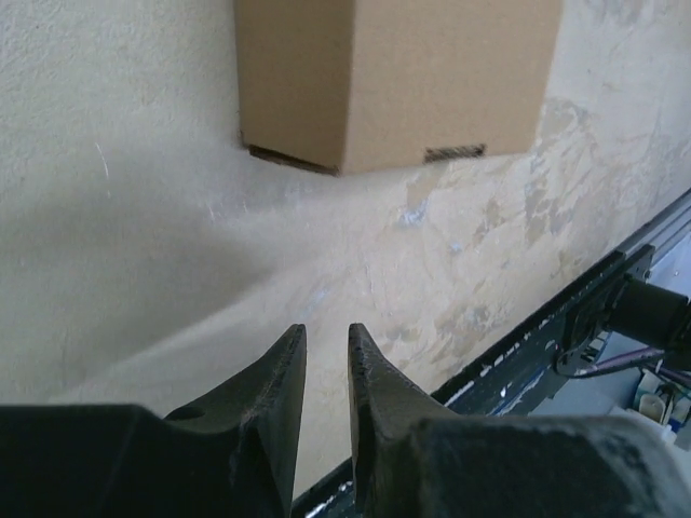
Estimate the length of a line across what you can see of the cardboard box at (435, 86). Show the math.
Real span ≈ 10.3 cm
Edges: (240, 86), (544, 86)
Span in pixels = 544 - 240 = 304 px
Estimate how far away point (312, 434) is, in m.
0.220
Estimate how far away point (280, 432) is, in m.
0.078
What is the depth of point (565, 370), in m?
0.445
